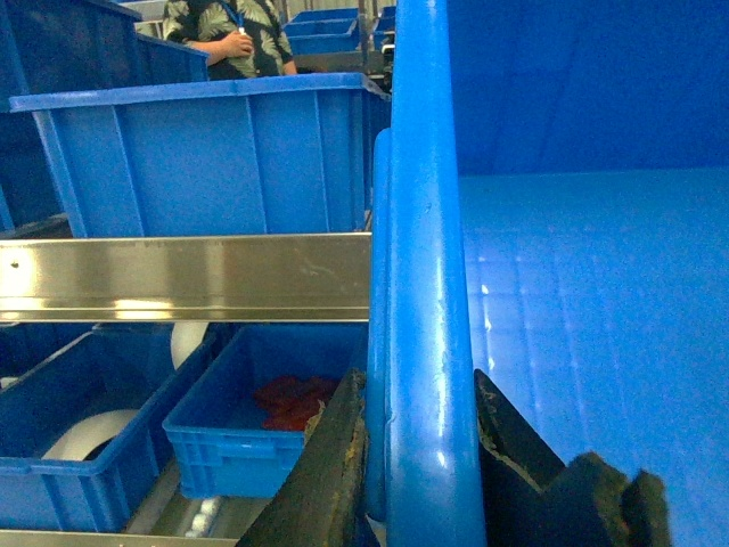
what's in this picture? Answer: A close-up of the rim and wall of a blue plastic bin between dark gripper fingers, with more blue bins on metal shelving and a person in a patterned shirt behind.
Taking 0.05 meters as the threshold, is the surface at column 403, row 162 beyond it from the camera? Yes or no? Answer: yes
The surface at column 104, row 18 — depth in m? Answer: 0.769
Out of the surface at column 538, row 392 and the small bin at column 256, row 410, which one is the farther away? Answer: small bin at column 256, row 410
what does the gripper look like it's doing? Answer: Gripping or closing on a blue bin's edge
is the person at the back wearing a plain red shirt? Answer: No, it's a dark shirt with a leafy print.
